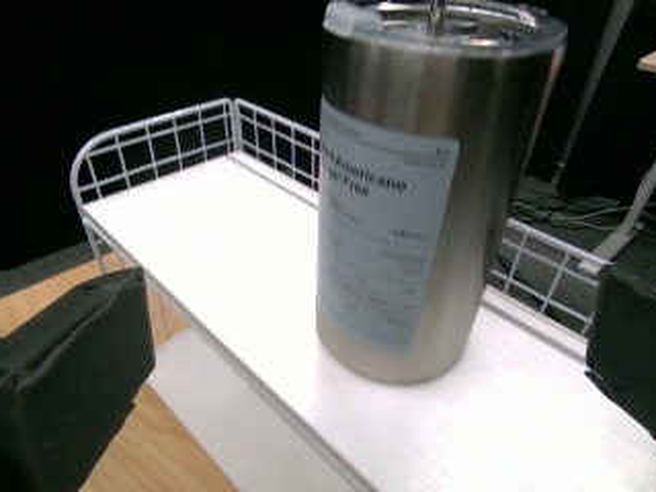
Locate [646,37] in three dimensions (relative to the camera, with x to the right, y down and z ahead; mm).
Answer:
(1180, -771, 1632)

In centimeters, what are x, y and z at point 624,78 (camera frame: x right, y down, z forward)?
(116.3, -65.7, 173.1)

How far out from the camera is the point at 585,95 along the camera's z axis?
6.204ft

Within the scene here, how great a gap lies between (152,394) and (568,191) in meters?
2.099

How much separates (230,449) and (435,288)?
297 millimetres

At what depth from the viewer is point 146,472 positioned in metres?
0.385

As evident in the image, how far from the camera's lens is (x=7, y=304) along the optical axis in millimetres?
535

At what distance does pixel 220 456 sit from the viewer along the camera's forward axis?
38.5 centimetres

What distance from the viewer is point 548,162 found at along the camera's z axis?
83.50 inches

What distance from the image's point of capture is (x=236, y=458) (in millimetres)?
384

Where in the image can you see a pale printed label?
[386, 247]

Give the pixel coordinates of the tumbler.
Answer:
(429, 185)

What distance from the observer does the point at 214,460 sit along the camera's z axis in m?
0.387

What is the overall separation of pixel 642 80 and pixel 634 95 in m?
0.056

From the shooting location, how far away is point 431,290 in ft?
0.575

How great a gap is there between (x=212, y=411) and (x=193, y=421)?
0.060ft
